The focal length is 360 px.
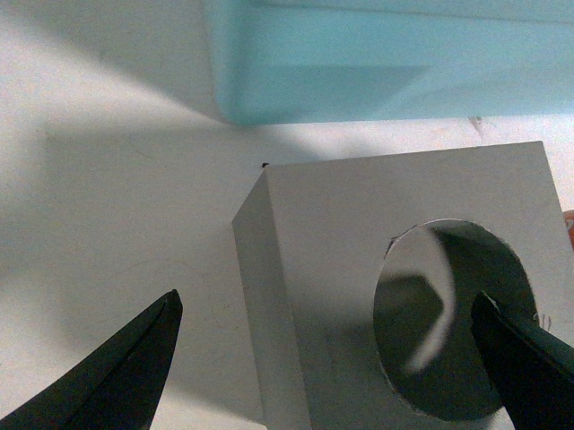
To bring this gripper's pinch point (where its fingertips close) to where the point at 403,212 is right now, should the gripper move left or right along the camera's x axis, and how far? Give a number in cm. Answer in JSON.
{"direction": "right", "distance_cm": 2.2}

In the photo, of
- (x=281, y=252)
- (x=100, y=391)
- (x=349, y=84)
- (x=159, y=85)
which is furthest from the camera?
(x=159, y=85)

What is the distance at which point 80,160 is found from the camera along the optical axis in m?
0.151

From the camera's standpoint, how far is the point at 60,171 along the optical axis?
14.8 cm

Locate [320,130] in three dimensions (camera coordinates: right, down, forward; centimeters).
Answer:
(1.7, -4.6, 18.1)

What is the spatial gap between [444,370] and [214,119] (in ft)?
0.454

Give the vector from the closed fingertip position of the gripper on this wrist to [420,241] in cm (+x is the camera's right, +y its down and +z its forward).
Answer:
(3.1, -1.5, 0.6)

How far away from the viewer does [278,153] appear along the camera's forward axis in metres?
0.174

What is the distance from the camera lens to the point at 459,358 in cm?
10.3

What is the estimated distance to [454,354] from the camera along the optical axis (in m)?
0.103

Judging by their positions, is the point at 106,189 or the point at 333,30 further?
the point at 106,189

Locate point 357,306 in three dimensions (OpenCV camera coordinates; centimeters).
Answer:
(1.7, 2.1, 8.7)

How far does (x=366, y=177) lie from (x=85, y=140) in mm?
125

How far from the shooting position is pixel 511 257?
0.338 feet

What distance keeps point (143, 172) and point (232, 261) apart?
55 mm

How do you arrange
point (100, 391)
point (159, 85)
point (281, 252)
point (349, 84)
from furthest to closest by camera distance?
point (159, 85), point (349, 84), point (281, 252), point (100, 391)

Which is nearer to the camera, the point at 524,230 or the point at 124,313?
the point at 524,230

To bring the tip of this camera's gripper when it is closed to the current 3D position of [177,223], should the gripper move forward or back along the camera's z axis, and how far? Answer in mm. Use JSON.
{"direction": "forward", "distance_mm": 54}

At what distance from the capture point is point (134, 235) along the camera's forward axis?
151mm

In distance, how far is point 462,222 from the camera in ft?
0.332

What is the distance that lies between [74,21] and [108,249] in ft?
0.348

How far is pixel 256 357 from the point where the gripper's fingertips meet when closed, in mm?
59

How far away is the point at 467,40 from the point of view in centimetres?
11.9

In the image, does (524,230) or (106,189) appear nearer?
(524,230)

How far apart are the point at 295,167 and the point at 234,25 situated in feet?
0.156

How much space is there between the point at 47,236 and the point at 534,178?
0.177 meters

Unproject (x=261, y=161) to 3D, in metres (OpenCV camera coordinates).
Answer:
(-0.012, -0.028, 0.171)
